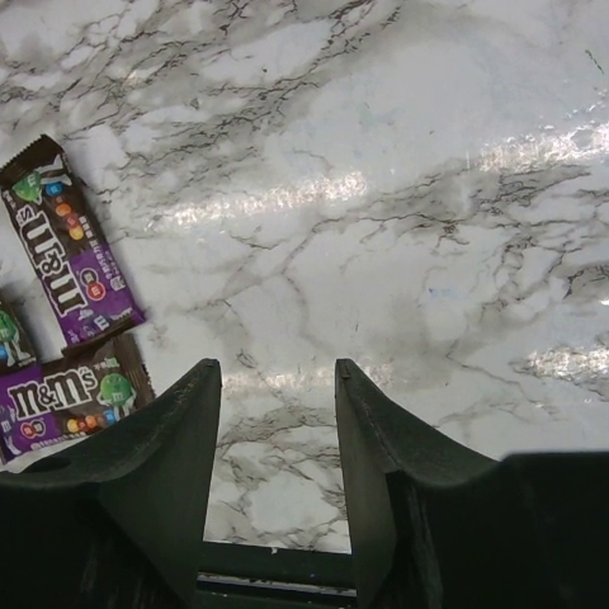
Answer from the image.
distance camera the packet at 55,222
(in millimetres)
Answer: about 303 mm
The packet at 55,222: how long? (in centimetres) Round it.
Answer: about 12 cm
